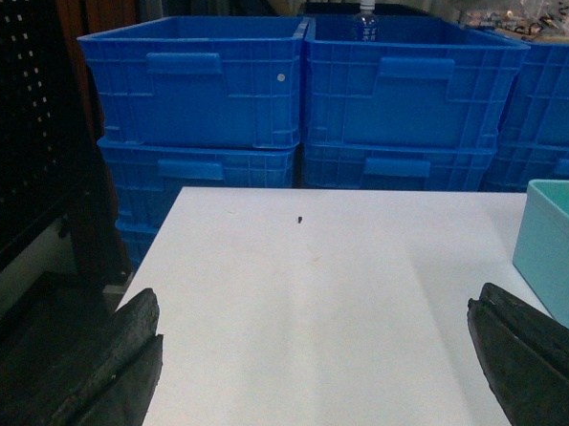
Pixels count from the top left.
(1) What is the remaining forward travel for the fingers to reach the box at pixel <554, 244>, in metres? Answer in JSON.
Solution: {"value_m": 0.22}
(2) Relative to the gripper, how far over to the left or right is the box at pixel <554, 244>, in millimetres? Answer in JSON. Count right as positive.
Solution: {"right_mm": 248}
